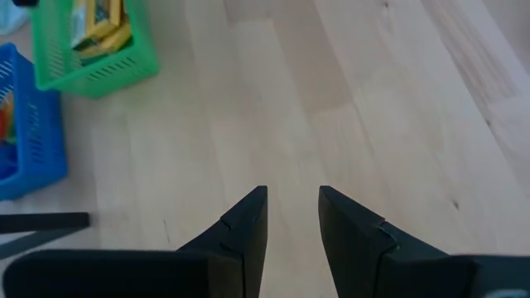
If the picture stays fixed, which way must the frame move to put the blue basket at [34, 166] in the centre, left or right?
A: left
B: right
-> A
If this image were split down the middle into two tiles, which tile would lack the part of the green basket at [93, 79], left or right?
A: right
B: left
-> A
